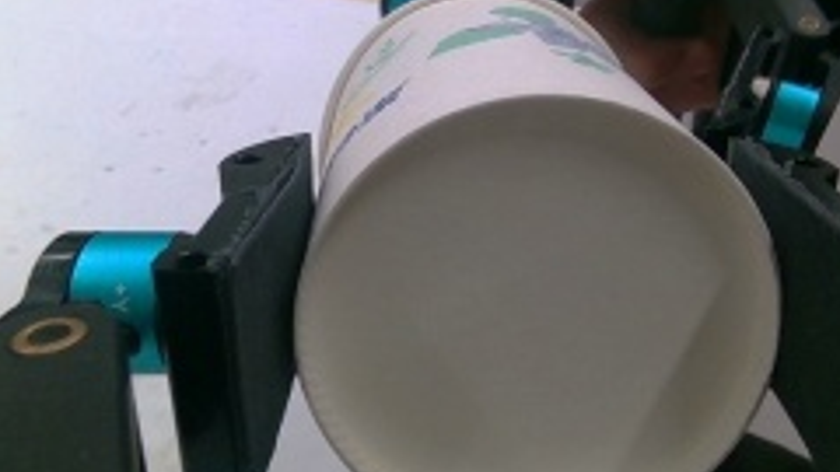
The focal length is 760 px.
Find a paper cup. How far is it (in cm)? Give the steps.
Pixel: (540, 309)
Endpoints: (338, 448), (674, 121)
Span in the image = √((674 - 338)² + (448 - 121)²) = 469 px
Real span ≈ 5.2 cm
Depth = focal length · real span / span in the image = 760 · 5.2 / 469 = 8.4 cm
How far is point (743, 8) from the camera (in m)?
0.20
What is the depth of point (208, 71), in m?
0.40
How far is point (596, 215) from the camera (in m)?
0.08
